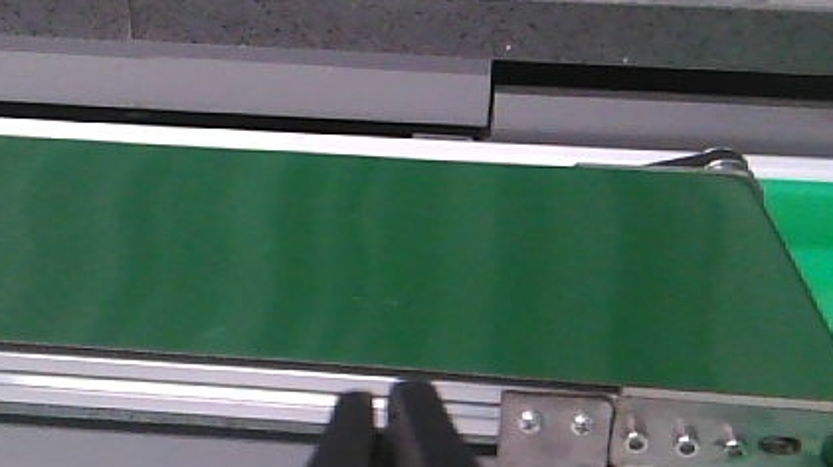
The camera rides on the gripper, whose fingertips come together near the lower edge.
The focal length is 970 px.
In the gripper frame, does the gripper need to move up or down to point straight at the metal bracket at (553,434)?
down
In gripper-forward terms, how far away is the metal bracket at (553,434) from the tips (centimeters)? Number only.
15.7
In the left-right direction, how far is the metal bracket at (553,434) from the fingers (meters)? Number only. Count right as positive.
0.050
